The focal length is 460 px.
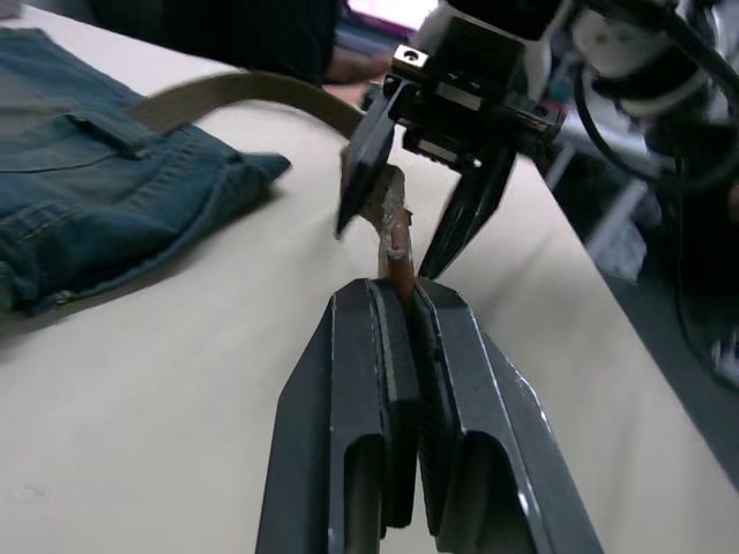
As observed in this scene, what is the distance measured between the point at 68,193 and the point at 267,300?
0.357 feet

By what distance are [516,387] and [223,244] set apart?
0.203 m

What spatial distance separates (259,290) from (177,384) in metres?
0.064

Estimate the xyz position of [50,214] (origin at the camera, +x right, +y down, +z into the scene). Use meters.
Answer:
(-0.130, -0.026, 0.184)

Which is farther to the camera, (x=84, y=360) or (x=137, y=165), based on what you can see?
(x=137, y=165)

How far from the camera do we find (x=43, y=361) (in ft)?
0.516

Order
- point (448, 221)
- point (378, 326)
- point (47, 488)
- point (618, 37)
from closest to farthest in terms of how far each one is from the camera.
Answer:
point (378, 326)
point (47, 488)
point (448, 221)
point (618, 37)

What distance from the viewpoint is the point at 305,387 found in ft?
0.209

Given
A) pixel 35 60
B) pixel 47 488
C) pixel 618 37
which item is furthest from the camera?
pixel 35 60

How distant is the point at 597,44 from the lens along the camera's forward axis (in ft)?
0.758

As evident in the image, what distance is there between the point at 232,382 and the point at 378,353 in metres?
0.120

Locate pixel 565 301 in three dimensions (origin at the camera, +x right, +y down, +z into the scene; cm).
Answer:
(12.2, 1.6, 27.9)

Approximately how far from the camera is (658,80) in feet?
0.790

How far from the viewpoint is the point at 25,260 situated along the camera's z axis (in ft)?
0.567

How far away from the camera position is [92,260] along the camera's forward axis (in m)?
0.192

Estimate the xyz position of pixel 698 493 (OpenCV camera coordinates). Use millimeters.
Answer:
(136, 89, 183)

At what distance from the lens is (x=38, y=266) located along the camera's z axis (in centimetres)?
17.7

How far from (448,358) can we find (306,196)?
24.8cm

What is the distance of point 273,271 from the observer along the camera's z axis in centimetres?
23.0

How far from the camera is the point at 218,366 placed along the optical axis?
17.5cm

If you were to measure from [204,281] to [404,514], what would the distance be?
0.171 meters

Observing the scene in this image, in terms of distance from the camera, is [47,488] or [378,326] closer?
[378,326]
